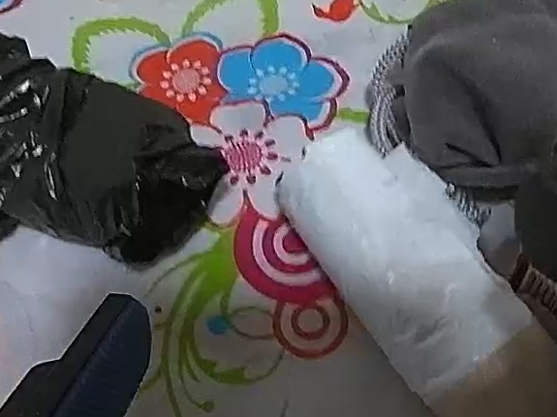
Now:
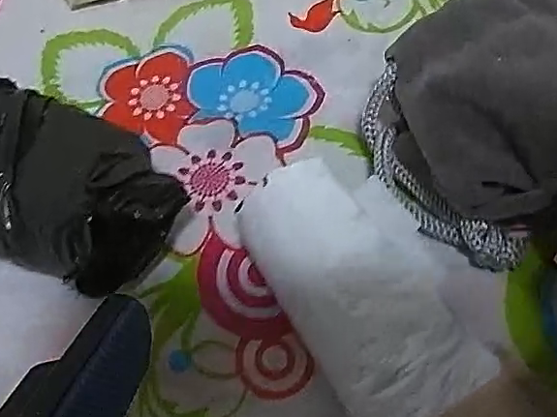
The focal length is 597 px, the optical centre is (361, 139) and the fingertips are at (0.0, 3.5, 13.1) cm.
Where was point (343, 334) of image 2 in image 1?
[382, 290]
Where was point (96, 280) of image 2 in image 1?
[136, 249]
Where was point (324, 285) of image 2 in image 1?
[361, 247]
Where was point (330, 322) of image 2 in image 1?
[369, 280]
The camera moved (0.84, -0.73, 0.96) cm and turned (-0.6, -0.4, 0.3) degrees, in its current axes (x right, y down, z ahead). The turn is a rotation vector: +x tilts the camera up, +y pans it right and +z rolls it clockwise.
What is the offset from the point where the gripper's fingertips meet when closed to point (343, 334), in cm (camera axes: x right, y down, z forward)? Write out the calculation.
In image 1: (382, 290)
Lens distortion: small
Corrected for the turn = (382, 290) rotated by (0.6, 0.4, -0.3) degrees = (387, 283)
Disparity in y = 283 - 334 = -51 px
Pixels from centre = 283 - 139 = 144 px
Depth = (focal length * move down - pixels from centre * move ahead) / disparity = (597 * (-0.73) - 144 * 0.96) / (-51) = (-435.81 - 138.24) / (-51) = -574.05 / (-51) = 11.3 cm
Right of the camera = (x - centre x) * depth / focal length = (343 - 361) * 11.3 / 597 = -0.3 cm
Down from the camera = (y - centre y) * depth / focal length = (334 - 139) * 11.3 / 597 = 3.7 cm
From the fingertips = (right, down, depth) - fingertips = (-0.3, 3.7, 11.3) - (0.0, 3.5, 13.1) = (-0.3, 0.2, -1.8) cm
If I closed now, would that point be between the fingertips? yes
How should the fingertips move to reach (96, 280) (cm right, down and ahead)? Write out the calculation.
In image 1: (136, 249)
Lens distortion: too large to triangulate
Depth by eye ~ 11.6 cm
Right of the camera ~ -5.7 cm
Down from the camera ~ 3.0 cm
From the fingertips = (right, down, depth) - fingertips = (-5.7, 3.0, 11.6) - (0.0, 3.5, 13.1) = (-5.7, -0.5, -1.5) cm
If I closed now, would that point be between the fingertips? no
